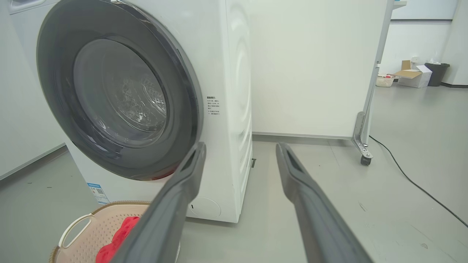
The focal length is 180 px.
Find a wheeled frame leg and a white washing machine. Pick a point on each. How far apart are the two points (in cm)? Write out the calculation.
Wheeled frame leg: pixel (366, 157), depth ~ 87.3 cm
White washing machine: pixel (171, 43), depth ~ 34.5 cm
Offset across the image ~ 84.1 cm
Depth offset = 87.3 - 34.5 = 52.8 cm
Total distance = sqrt(offset across the image**2 + depth offset**2) = sqrt(84.1**2 + 52.8**2) = 99.3 cm
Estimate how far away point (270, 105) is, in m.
1.052
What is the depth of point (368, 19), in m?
0.758
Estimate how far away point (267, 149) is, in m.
1.079
